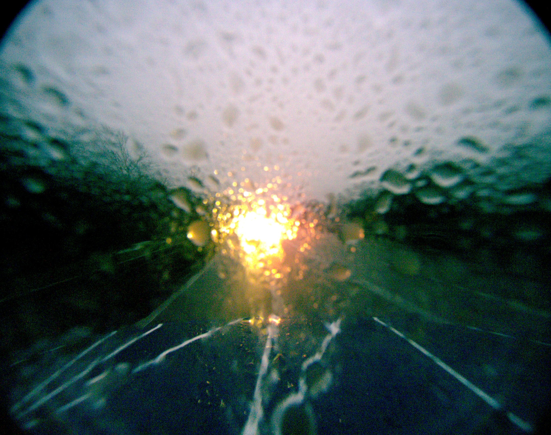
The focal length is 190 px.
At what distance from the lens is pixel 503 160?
32.3m

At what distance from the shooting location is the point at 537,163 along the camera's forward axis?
115 ft

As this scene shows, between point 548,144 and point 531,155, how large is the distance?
526 cm

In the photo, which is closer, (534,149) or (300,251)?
(300,251)

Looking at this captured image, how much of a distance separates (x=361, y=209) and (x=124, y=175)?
46760mm

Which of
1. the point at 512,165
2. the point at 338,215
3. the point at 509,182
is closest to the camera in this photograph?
the point at 512,165

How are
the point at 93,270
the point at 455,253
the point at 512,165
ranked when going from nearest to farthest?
the point at 93,270, the point at 455,253, the point at 512,165

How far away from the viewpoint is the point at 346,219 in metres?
69.8

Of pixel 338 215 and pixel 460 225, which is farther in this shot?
pixel 338 215

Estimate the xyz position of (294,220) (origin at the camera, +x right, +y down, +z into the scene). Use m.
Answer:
(4.55, 0.10, 48.80)

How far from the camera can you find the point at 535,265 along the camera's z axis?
701 cm

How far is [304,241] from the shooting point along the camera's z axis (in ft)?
47.2

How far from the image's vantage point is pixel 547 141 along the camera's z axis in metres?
33.9

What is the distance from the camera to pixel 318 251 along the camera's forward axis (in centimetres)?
982

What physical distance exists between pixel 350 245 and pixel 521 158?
1624 inches

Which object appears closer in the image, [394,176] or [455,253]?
[455,253]

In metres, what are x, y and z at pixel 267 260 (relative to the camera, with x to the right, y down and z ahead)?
(-0.35, 1.61, 7.62)

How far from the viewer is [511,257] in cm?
827

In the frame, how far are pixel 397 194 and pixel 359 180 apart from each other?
32763mm

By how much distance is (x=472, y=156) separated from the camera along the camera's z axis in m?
38.9

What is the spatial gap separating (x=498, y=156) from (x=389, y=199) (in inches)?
797

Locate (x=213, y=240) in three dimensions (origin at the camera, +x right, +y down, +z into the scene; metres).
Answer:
(-4.27, 1.37, 13.06)

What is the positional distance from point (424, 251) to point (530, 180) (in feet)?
126
